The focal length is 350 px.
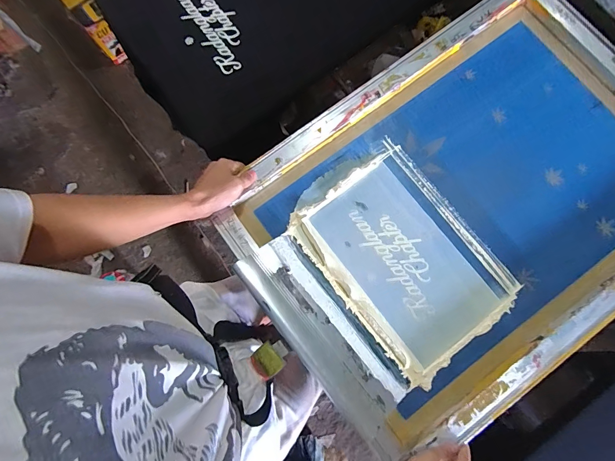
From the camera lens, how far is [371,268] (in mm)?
584

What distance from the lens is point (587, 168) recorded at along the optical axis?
601 mm

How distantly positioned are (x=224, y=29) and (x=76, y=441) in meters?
0.701

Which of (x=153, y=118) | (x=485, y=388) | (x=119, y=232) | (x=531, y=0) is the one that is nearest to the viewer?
(x=119, y=232)

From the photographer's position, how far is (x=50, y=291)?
0.878 feet

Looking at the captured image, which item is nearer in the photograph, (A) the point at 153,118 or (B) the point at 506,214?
(B) the point at 506,214

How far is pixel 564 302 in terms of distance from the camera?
552 mm

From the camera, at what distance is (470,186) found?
60.9cm

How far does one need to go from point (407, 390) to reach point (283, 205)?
354 millimetres

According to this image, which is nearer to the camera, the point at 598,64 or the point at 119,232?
the point at 119,232

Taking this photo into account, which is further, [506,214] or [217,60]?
[217,60]

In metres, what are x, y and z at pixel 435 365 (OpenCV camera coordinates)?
(0.199, 0.211, 0.545)

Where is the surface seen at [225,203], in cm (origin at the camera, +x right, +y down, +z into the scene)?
(-12.6, -4.2, 53.8)

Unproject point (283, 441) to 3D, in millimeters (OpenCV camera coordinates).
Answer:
(-41, 370, 610)

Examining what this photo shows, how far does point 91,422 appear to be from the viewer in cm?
23.1

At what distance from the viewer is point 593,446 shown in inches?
20.49

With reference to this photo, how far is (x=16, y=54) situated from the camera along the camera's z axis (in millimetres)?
1677

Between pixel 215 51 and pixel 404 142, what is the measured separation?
1.317 ft

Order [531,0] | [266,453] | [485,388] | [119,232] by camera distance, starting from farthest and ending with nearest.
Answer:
[531,0] → [266,453] → [485,388] → [119,232]

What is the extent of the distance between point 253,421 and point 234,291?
1.009 feet

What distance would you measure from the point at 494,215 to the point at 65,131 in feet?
5.992

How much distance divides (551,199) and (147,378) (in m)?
0.651

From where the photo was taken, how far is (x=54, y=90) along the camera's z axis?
1.755 meters
